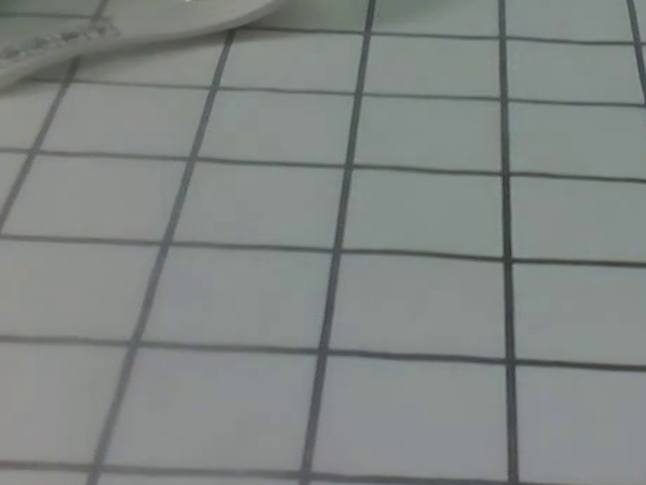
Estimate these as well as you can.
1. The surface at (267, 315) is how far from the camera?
Approximately 342 mm.
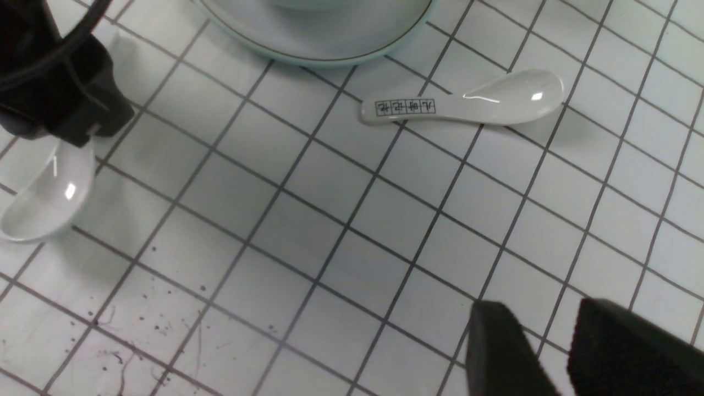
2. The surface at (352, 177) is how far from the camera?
Approximately 322 mm.
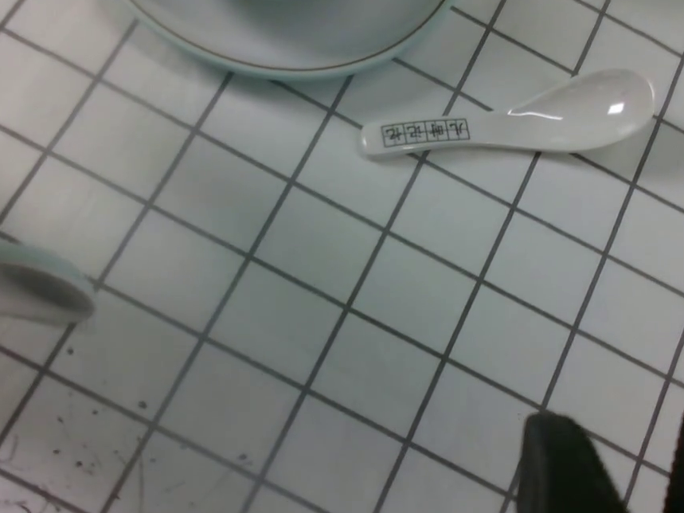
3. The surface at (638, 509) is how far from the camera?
Approximately 306 mm.
